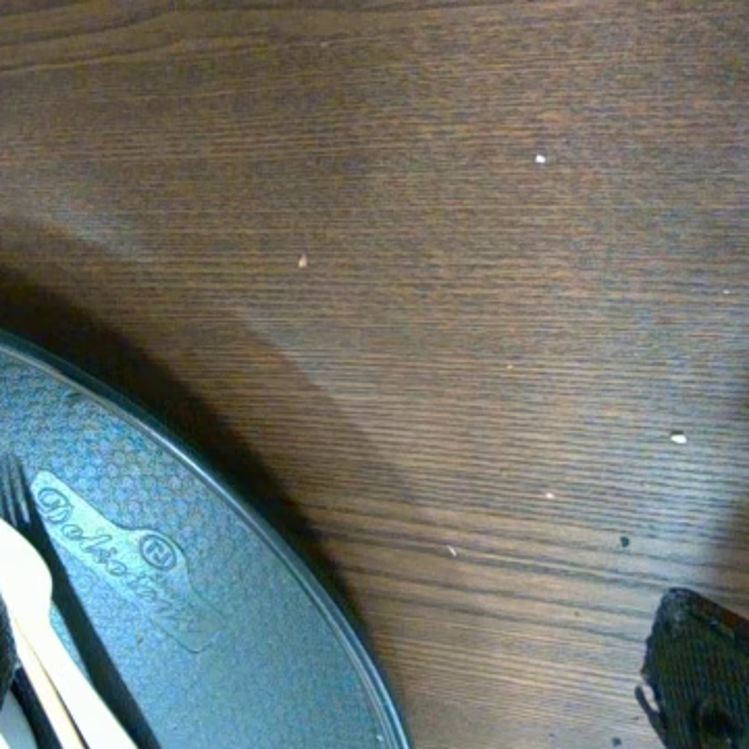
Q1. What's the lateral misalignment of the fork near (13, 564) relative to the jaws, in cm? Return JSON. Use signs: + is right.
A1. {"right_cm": -12.0}

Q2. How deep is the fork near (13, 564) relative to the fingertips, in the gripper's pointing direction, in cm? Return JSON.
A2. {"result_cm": 12.8}

